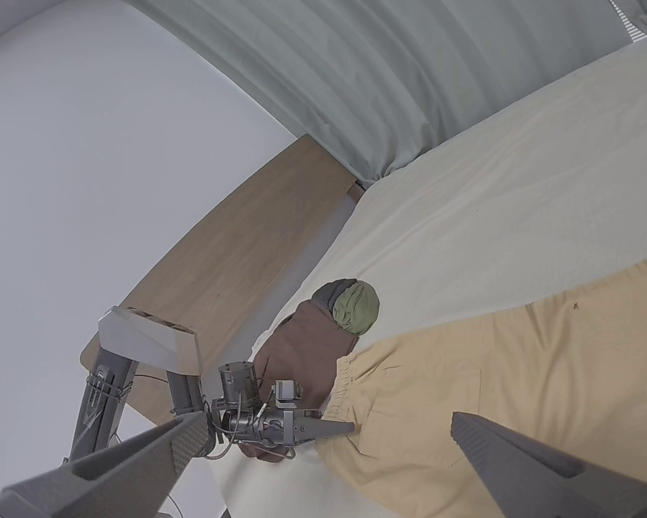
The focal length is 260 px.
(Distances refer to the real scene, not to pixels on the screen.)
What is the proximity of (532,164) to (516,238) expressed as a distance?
0.233 metres

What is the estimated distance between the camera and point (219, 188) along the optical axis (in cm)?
115.8

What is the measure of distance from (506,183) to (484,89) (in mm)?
696

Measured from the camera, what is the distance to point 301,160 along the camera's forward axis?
1.362 metres

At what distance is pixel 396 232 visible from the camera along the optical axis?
29.12 inches

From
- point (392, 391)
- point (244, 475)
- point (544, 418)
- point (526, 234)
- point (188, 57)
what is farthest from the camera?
point (188, 57)

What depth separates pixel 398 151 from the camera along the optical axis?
1.277 meters

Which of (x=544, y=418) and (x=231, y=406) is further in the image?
(x=231, y=406)

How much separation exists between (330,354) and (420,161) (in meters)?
1.001

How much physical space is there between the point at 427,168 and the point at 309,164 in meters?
0.633

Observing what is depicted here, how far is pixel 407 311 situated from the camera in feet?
1.495

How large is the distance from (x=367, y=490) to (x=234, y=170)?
1.304 meters

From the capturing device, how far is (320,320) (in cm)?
59.7

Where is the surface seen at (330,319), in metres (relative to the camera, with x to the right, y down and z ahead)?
(0.015, 0.135, 0.587)

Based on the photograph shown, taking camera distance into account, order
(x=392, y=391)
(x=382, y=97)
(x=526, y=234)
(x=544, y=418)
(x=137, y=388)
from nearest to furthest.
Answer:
(x=544, y=418), (x=392, y=391), (x=526, y=234), (x=137, y=388), (x=382, y=97)

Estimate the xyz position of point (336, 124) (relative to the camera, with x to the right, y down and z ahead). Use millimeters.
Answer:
(67, -711, 1328)

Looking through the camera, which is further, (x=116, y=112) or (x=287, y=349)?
(x=116, y=112)

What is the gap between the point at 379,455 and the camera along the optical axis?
0.245 meters

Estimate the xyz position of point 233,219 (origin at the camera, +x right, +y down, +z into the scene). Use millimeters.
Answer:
(-380, -171, 1095)

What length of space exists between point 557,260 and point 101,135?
1581 millimetres

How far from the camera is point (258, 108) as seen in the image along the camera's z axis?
1.408 m

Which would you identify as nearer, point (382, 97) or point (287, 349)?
point (287, 349)

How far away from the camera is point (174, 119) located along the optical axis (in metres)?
1.139
